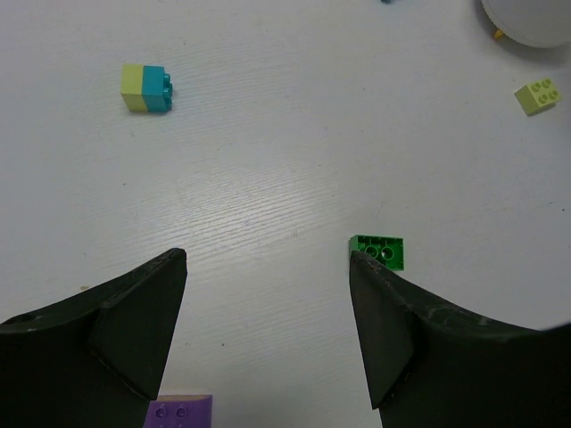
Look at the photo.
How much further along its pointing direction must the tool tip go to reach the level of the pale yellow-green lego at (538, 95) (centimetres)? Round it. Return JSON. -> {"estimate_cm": 29}
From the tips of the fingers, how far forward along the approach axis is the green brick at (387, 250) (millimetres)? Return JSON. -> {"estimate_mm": 110}
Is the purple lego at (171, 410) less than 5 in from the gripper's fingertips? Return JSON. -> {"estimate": false}
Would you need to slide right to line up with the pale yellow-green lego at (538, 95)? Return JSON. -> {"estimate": true}
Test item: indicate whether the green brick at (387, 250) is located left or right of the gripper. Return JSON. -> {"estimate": "right"}
